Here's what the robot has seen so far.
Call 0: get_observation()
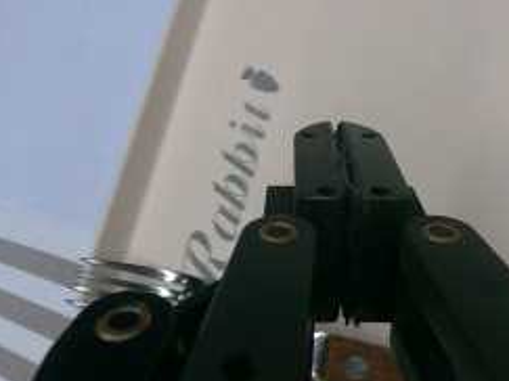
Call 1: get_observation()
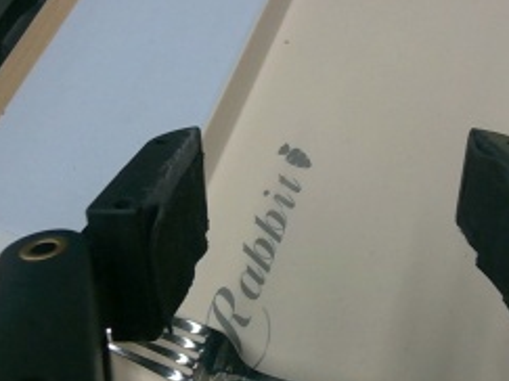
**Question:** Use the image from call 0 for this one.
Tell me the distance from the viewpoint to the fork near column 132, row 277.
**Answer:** Roughly 18.8 cm.

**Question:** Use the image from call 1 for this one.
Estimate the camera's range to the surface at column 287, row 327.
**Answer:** The camera is 17.4 cm from the surface at column 287, row 327.

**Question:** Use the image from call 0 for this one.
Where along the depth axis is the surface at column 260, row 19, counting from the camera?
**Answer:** I'd estimate 19.8 cm.

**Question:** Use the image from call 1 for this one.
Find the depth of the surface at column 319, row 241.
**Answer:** Its depth is about 18.5 cm.

